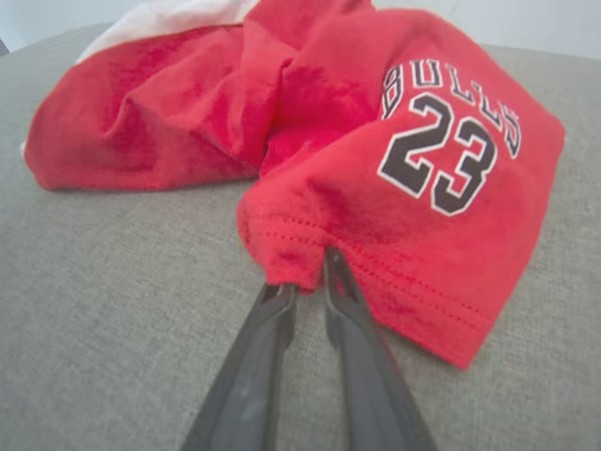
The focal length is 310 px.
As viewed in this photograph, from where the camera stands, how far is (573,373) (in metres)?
0.08

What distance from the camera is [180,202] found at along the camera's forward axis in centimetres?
14.9

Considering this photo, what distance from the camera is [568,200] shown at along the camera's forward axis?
0.389ft

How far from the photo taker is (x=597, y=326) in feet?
0.28

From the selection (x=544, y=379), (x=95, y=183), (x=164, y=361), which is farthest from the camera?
(x=95, y=183)

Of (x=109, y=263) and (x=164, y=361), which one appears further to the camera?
(x=109, y=263)

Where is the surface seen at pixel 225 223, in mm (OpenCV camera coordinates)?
(-32, -1, 137)

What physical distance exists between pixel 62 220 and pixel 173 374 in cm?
10.3

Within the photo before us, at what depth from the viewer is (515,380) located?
8.2cm

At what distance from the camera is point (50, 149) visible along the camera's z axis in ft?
0.53

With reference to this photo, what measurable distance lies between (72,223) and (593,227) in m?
0.22

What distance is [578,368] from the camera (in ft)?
0.27

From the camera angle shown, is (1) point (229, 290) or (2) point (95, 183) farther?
(2) point (95, 183)

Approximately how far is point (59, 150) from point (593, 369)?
234 mm

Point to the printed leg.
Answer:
[302,275]

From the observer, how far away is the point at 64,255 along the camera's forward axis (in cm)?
14.1

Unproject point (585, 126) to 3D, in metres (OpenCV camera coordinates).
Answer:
(0.146, -0.051, 0.148)

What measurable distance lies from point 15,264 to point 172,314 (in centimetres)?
8.8
